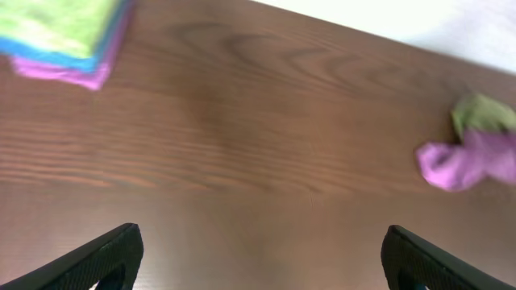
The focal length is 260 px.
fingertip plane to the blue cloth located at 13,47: 10.0 inches
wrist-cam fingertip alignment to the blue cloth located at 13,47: left by 11.4 inches / up by 1.6 inches
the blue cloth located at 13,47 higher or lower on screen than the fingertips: higher
